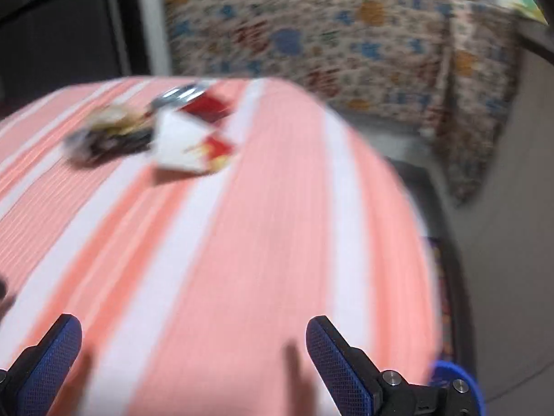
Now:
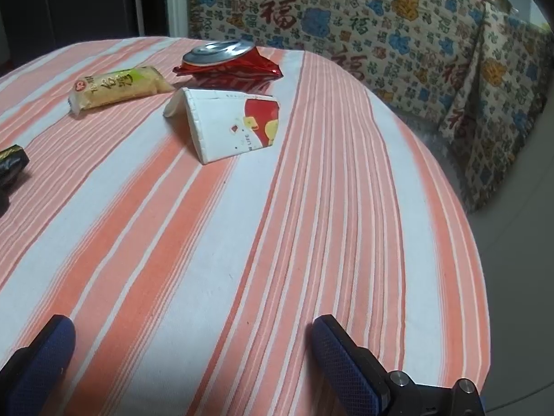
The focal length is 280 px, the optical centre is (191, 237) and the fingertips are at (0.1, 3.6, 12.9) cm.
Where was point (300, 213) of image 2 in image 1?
[242, 229]
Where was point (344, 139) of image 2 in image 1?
[293, 159]
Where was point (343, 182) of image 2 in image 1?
[286, 199]
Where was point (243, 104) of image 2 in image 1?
[203, 140]
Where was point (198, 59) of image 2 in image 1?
[164, 105]
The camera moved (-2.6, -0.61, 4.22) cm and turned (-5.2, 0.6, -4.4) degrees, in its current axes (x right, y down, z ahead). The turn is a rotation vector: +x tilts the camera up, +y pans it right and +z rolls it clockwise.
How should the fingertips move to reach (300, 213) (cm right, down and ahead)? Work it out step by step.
In image 1: (242, 229)
Lens distortion: too large to triangulate
Estimated depth: about 14.3 cm
Right of the camera: about 5.9 cm
Down from the camera: about -1.3 cm
Offset = (right, down, depth) - fingertips = (5.9, -1.3, 14.3) - (0.1, 3.6, 12.9) = (5.8, -4.9, 1.4) cm
Between the fingers? no
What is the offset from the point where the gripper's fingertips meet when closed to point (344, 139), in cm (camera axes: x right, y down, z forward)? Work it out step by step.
In image 1: (293, 159)
Lens distortion: too large to triangulate
Estimated depth: about 18.6 cm
Right of the camera: about 12.0 cm
Down from the camera: about -7.7 cm
Offset = (right, down, depth) - fingertips = (12.0, -7.7, 18.6) - (0.1, 3.6, 12.9) = (11.9, -11.3, 5.7) cm
Between the fingers? no
